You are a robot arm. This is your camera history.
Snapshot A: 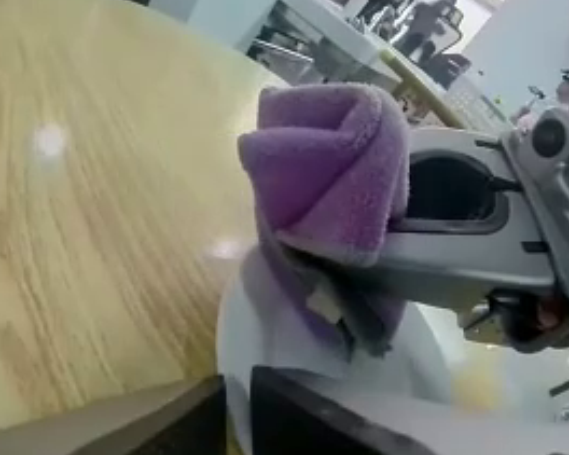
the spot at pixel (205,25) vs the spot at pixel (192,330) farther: the spot at pixel (205,25)
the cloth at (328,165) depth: 11 centimeters
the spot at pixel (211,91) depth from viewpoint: 25 centimeters
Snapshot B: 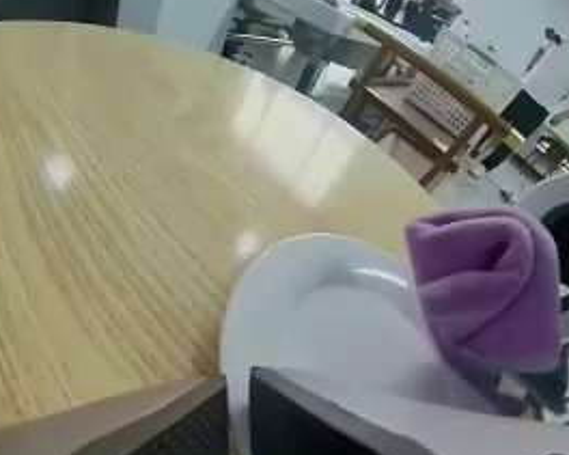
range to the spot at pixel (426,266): 14 centimeters
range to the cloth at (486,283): 12 centimeters
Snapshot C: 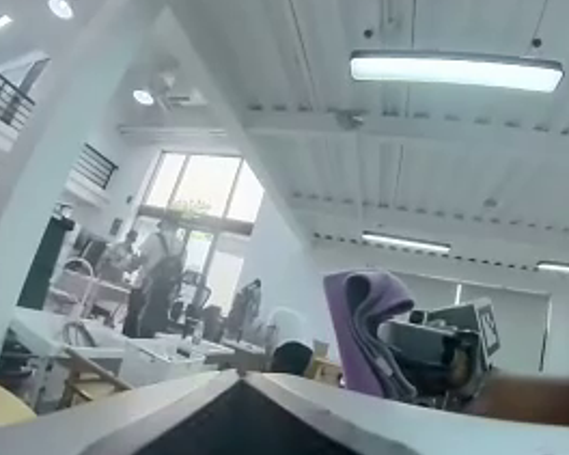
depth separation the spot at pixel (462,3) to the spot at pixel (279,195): 251 centimeters
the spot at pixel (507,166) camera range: 273 centimeters
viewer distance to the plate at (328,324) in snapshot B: 15 centimeters
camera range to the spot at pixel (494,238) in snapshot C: 381 centimeters
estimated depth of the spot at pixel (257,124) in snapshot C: 273 centimeters
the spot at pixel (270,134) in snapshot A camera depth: 11 centimeters
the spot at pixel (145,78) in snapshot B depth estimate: 24 centimeters
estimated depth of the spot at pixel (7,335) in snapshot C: 101 centimeters
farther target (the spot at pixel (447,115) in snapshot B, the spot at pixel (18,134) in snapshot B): the spot at pixel (447,115) in snapshot B
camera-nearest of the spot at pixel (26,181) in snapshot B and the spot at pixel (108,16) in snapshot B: the spot at pixel (26,181) in snapshot B
